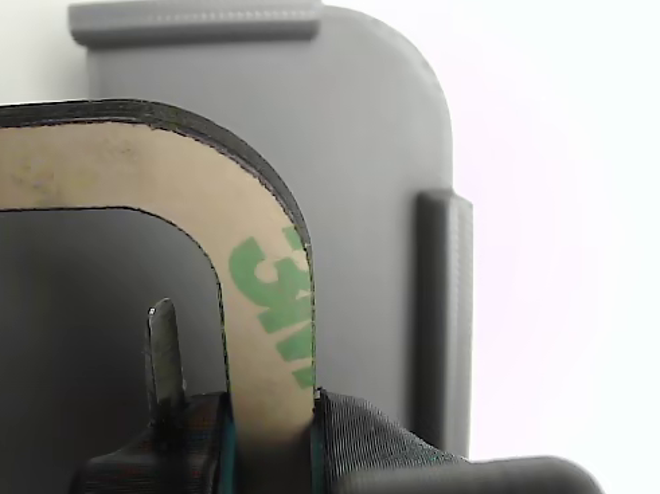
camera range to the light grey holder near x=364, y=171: 0.213 m.
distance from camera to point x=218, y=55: 0.205 m.
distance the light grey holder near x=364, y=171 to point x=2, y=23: 0.121 m.
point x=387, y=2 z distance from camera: 0.259 m.
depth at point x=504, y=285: 0.275 m.
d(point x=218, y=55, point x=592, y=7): 0.124 m.
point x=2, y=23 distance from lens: 0.250 m.
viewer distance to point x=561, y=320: 0.278 m.
